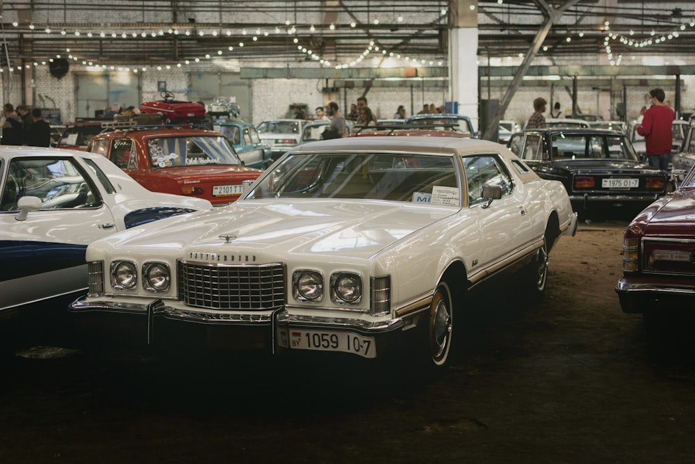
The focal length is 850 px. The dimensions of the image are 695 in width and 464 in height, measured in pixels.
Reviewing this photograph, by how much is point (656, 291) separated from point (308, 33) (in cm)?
2983

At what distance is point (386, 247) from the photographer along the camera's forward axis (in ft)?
14.1

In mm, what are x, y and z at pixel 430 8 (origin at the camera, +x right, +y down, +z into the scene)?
(3405, -9147, 34969)

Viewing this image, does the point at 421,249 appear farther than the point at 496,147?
No

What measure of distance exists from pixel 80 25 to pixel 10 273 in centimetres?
2224

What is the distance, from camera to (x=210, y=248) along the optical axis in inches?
170

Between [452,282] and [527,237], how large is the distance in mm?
1692

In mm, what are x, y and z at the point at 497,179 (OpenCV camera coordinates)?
(1105, -385, 6293)

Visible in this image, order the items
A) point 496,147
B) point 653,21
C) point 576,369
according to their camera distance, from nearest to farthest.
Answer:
point 576,369 → point 496,147 → point 653,21

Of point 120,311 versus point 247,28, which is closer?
point 120,311

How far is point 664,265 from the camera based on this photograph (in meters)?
4.99

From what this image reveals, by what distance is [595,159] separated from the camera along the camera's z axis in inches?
472

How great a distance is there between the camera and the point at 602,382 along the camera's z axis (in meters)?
4.67

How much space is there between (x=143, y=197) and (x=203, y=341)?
2.54 m

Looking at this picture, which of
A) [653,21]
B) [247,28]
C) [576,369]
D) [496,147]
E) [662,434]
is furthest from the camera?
[653,21]

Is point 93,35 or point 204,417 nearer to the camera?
point 204,417

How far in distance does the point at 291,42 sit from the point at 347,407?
2625 cm

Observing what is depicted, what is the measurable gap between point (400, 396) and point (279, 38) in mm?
26200

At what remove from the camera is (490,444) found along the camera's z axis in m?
3.75

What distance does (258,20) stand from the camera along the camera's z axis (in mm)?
34625

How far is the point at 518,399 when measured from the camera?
438 cm

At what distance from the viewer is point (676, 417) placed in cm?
408

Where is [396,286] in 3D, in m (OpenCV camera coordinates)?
(0.24, 0.26, 4.16)
